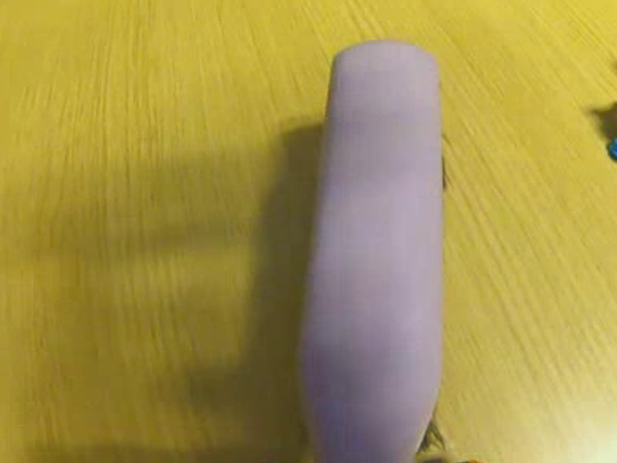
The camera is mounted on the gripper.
Guess how far the spot at (541, 72) is from the lens.
23 cm
Guess how far the spot at (579, 124) is from the lens.
21 cm
Guess how far the spot at (121, 452) is from the lens.
17 cm
